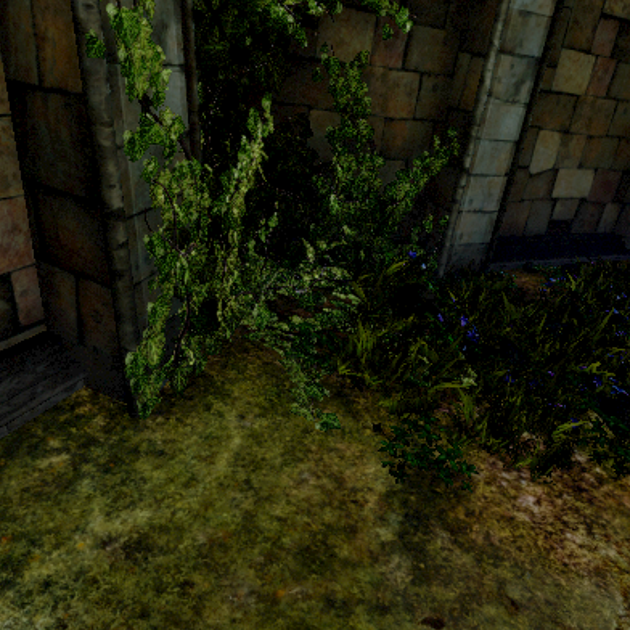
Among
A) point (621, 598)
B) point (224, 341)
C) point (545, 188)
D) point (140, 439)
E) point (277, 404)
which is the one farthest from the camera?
point (545, 188)

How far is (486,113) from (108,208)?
12.9 ft

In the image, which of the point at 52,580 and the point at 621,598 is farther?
the point at 621,598

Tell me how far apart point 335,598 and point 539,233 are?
5.86 metres

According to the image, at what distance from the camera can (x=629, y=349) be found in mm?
4369

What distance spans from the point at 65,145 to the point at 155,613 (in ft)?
7.73

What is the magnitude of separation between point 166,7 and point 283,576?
306cm

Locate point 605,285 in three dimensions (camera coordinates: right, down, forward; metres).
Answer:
(3.28, -0.34, 5.85)

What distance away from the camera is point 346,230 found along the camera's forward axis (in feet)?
16.4

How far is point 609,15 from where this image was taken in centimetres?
583

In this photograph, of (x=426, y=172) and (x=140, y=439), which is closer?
(x=140, y=439)

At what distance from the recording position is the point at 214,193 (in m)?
4.38

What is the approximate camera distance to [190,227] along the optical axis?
3.22 metres

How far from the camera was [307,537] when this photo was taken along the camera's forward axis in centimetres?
266

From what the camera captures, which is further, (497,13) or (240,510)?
(497,13)

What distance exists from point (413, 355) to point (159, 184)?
6.47 ft

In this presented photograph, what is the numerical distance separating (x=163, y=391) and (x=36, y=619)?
1.52 metres

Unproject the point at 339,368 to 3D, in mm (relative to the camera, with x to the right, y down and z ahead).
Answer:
(156, 340, 3306)

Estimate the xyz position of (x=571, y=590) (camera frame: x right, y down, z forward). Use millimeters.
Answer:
(1278, 1372, 2636)

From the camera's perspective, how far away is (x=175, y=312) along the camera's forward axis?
3532mm

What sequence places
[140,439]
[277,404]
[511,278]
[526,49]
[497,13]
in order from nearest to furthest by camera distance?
[140,439] → [277,404] → [497,13] → [526,49] → [511,278]

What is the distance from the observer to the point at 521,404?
3.63 m

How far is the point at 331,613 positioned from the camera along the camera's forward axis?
92.2 inches
